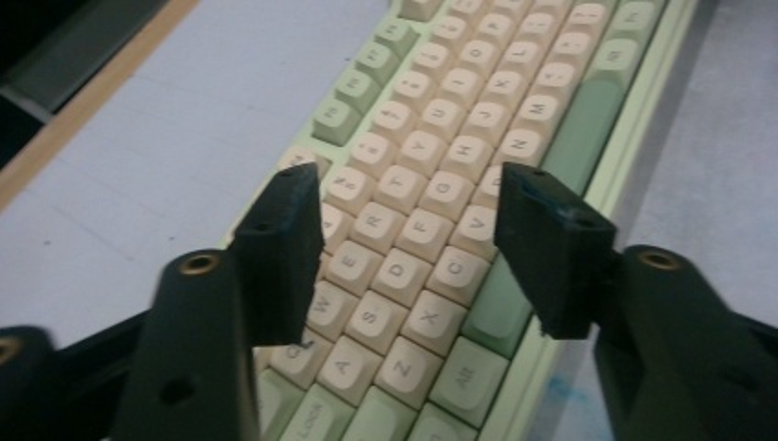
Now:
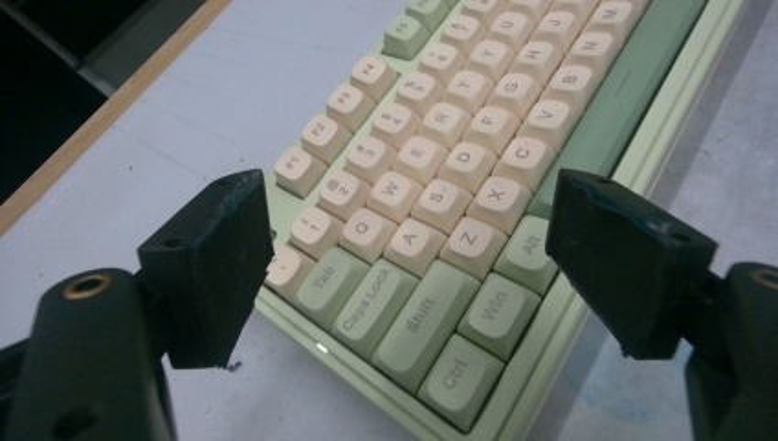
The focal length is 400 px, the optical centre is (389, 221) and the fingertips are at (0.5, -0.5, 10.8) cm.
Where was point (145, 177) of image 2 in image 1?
[66, 254]
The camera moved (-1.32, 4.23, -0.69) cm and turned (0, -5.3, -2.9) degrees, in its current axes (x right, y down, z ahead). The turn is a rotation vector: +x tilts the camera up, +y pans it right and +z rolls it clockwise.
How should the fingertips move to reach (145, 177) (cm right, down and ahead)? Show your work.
Match in image 1: (66, 254)
Lens distortion: small
Corrected for the turn = (66, 254) rotated by (0, 5.3, 2.9) degrees = (122, 237)
Shift in y = 237 − 177 = 60 px
Pixels from centre = 237 − 221 = 16 px
Depth = (focal length × move down − pixels from centre × move ahead) ÷ shift = (400 × 4.23 − 16 × (-0.69)) ÷ 60 = (1692 − (-11.04)) ÷ 60 = 1703.04 ÷ 60 = 28.4 cm
Right of the camera = (x − centre x) × depth ÷ focal length = (145 − 389) × 28.4 ÷ 400 = -17.3 cm
Down from the camera = (y − centre y) × depth ÷ focal length = (177 − 221) × 28.4 ÷ 400 = -3.1 cm
Offset = (right, down, depth) − fingertips = (-17.3, -3.1, 28.4) − (0.5, -0.5, 10.8) = (-17.8, -2.6, 17.6) cm
If I closed now, would that point be between the fingertips? no
